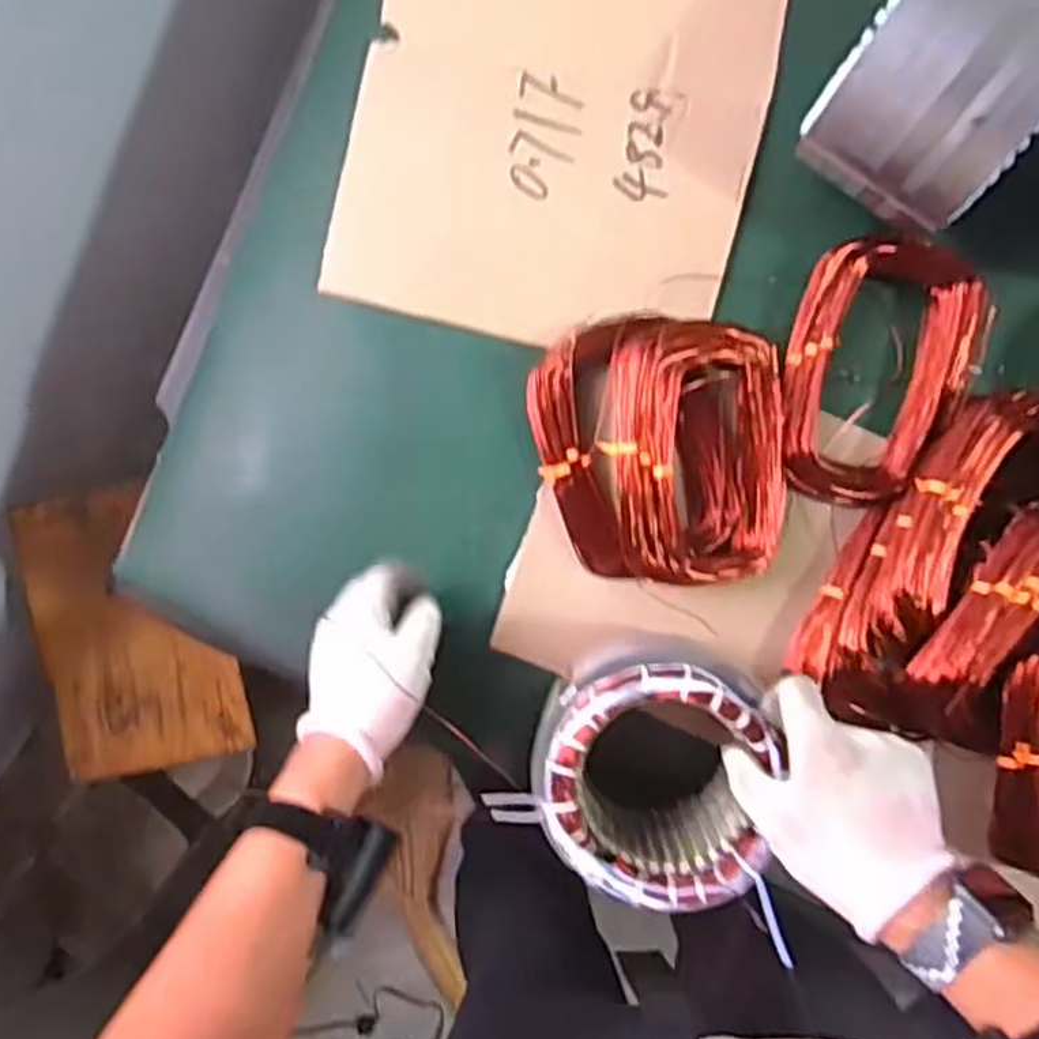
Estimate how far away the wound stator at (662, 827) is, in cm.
58.3
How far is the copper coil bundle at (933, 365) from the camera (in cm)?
62.7
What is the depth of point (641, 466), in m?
0.602
